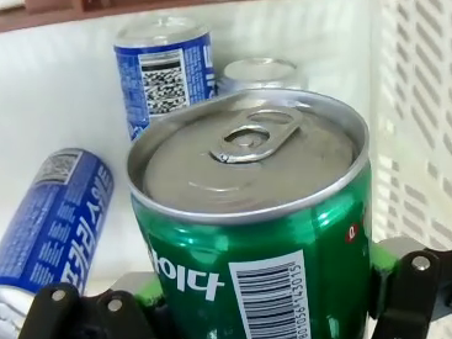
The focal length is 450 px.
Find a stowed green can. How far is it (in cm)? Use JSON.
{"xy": [251, 180], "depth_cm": 9.8}
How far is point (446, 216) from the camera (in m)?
0.205
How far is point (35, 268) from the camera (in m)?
0.185
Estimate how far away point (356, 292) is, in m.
0.106
